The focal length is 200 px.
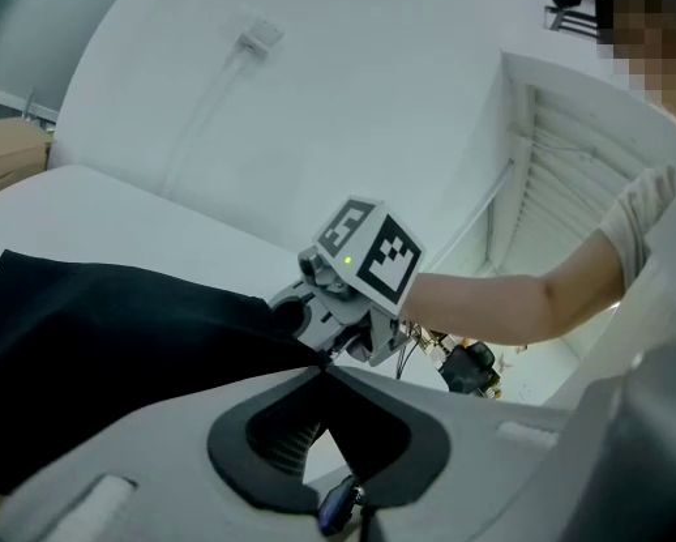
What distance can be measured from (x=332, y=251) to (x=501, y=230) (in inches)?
149.31

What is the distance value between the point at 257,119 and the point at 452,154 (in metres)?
1.060

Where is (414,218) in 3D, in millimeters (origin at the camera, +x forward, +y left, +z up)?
(1164, -474, 322)

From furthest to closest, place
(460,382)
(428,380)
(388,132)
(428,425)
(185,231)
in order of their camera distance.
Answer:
(460,382) > (388,132) > (428,380) > (185,231) > (428,425)

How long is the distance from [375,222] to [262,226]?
0.611 meters

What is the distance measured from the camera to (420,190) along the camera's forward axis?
101.5 centimetres

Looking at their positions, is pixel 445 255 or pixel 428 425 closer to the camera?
pixel 428 425

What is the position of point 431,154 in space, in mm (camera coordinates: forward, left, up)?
(877, -482, 591)

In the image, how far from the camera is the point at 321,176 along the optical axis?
25.97 inches

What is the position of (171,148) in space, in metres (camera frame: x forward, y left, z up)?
(0.364, 0.430, 0.323)

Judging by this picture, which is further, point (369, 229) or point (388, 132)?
point (388, 132)

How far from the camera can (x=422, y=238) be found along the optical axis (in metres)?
1.388

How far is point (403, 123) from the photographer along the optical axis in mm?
677

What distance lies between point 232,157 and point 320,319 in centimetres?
55.6

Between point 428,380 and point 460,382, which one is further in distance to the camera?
point 460,382

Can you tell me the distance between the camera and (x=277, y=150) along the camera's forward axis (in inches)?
20.66

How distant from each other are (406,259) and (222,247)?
44.8cm

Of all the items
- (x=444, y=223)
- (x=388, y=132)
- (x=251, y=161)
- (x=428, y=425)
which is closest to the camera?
(x=428, y=425)

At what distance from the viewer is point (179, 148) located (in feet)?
1.233

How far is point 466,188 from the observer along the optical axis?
1.315m

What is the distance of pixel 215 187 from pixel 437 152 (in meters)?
1.039

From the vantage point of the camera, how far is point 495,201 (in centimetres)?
220.4

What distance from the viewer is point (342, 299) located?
6.15 inches
